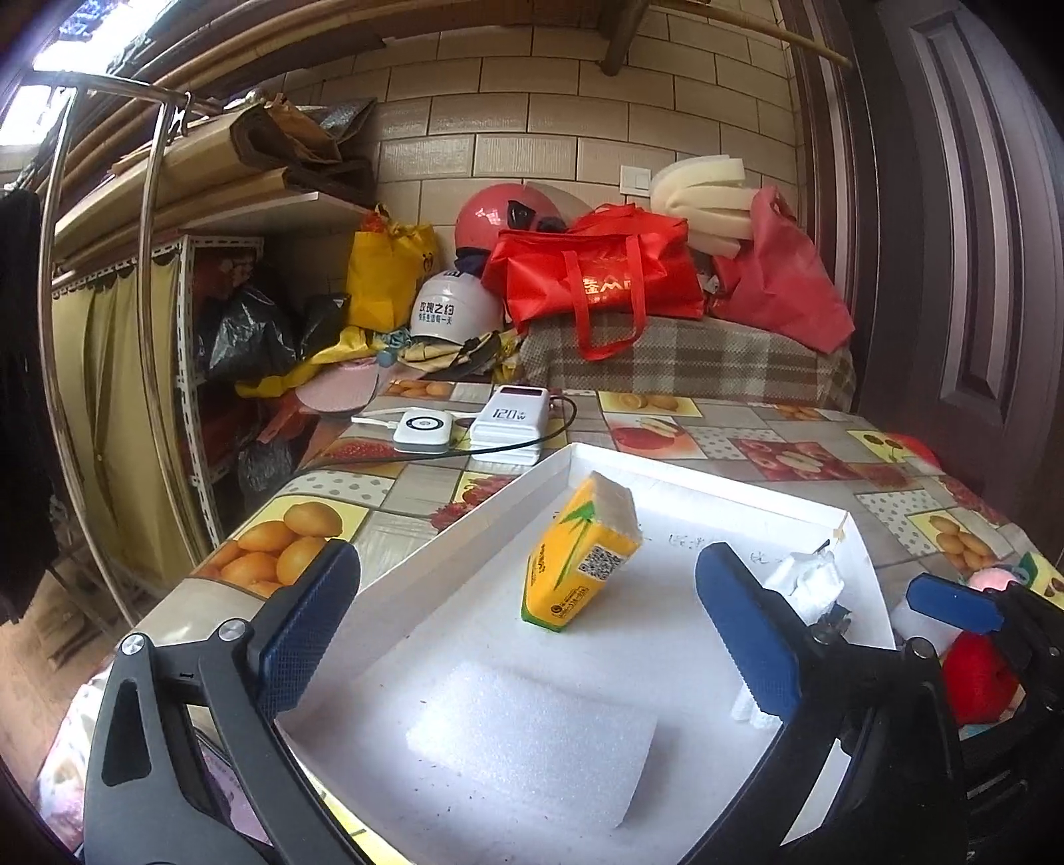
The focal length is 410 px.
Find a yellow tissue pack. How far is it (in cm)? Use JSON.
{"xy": [592, 535], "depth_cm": 17.3}
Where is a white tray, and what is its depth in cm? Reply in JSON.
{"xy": [644, 644], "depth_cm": 19.4}
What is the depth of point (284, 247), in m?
0.941
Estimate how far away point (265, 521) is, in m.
0.267
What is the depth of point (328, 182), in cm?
67.0
